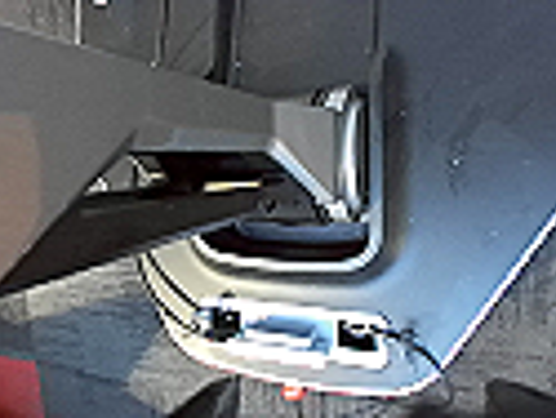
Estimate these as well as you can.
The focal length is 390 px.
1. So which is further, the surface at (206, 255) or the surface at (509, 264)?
surface at (206, 255)
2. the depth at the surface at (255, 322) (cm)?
45.2
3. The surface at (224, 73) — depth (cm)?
49.3
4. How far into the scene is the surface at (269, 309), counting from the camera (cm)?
44.6
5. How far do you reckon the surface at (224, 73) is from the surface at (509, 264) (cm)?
39.0
